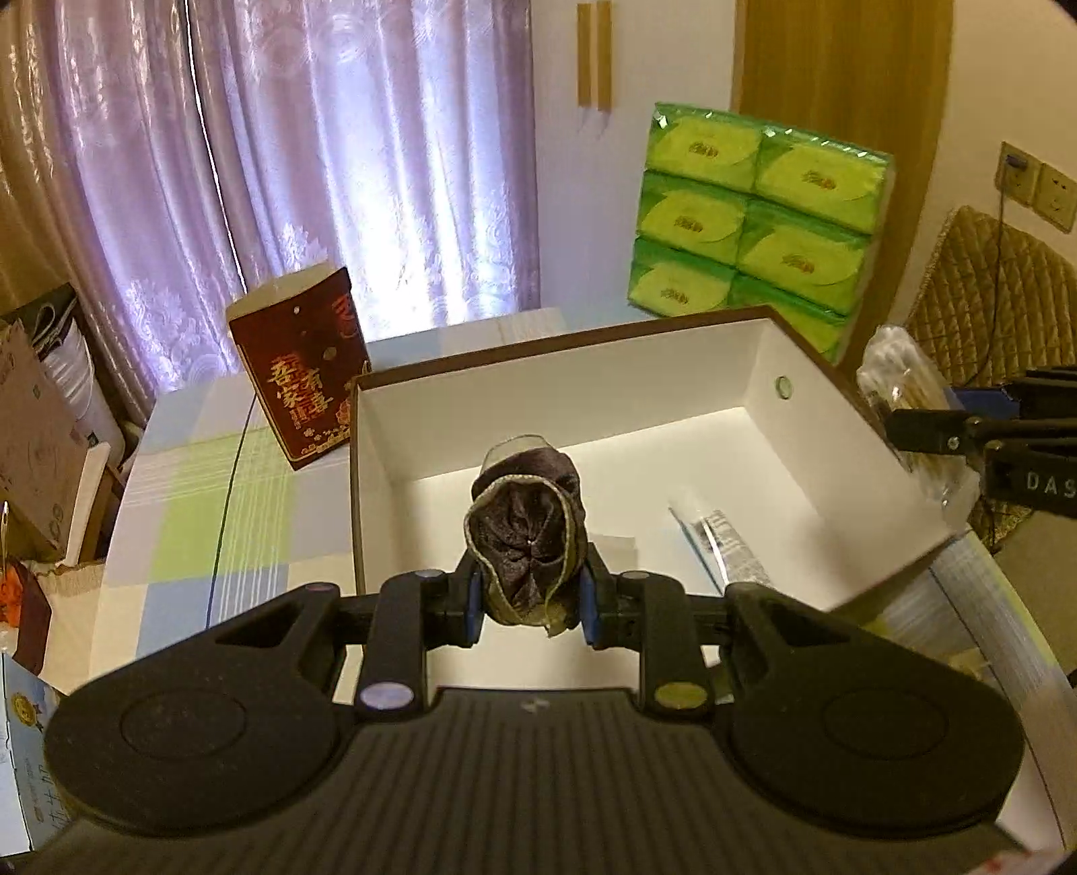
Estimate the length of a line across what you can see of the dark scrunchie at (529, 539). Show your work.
Actual span ≈ 3.0 cm
Opposite edges: (466, 544), (586, 530)
Span in pixels = √((586 - 466)² + (544 - 530)²) = 121 px
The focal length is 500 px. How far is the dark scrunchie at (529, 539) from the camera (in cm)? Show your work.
Depth = focal length · actual span / span in pixels = 500 · 3.0 / 121 = 12.4 cm
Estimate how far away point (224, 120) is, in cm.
87.1
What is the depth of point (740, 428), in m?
0.444
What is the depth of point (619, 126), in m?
0.757
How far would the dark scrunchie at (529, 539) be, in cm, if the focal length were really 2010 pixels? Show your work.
Depth = focal length · actual span / span in pixels = 2010 · 3.0 / 121 = 49.8 cm
